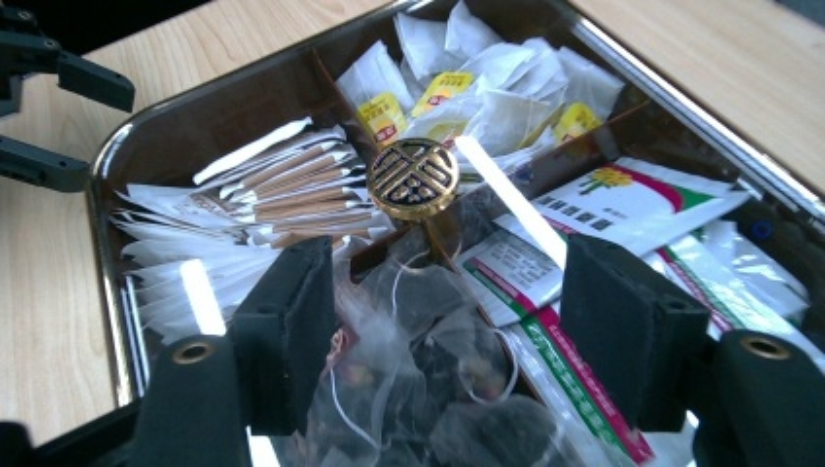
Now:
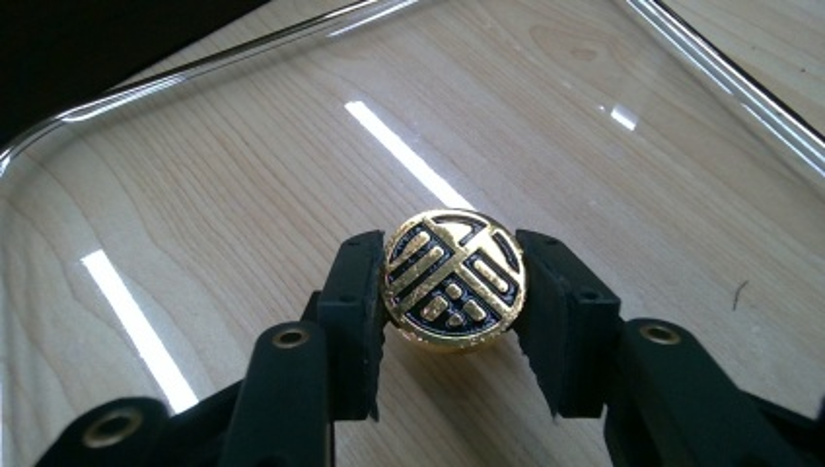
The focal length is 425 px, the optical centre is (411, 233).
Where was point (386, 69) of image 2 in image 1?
out of view
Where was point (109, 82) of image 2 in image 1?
out of view
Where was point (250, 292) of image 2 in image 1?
out of view
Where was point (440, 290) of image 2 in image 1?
moved
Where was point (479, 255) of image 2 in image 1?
moved
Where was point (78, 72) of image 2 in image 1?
out of view
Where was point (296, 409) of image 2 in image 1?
on the gripper
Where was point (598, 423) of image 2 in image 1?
on the gripper
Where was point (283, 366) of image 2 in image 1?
on the gripper
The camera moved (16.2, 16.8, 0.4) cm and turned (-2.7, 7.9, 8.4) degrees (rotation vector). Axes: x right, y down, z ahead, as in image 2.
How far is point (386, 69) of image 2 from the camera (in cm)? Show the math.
Match in image 1: out of view, so can't triangulate
Estimated depth ≈ 16.5 cm
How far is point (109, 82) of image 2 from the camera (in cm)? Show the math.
Match in image 1: out of view, so can't triangulate
Estimated depth ≈ 16.6 cm
